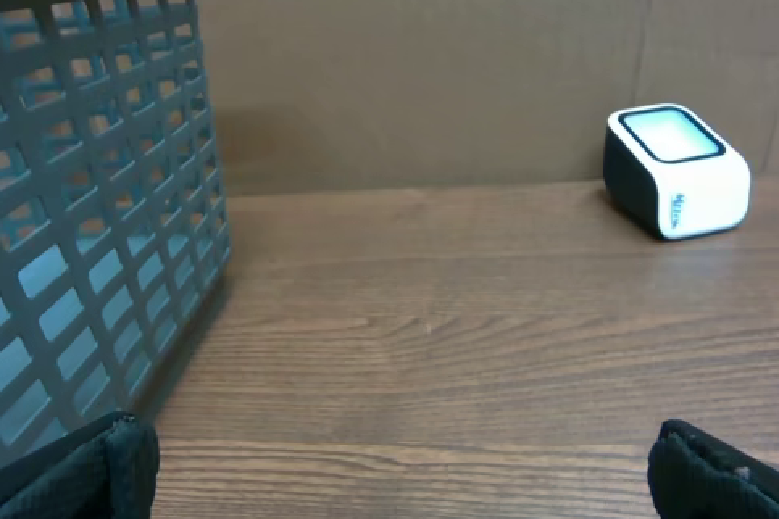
Does reaching the grey plastic basket located at <54, 229> mean moving the hand left or right? left
Tell me whether the jaws would still fall short of the grey plastic basket located at <54, 229> once pushed 0.1 meters along their axis. True or false? true
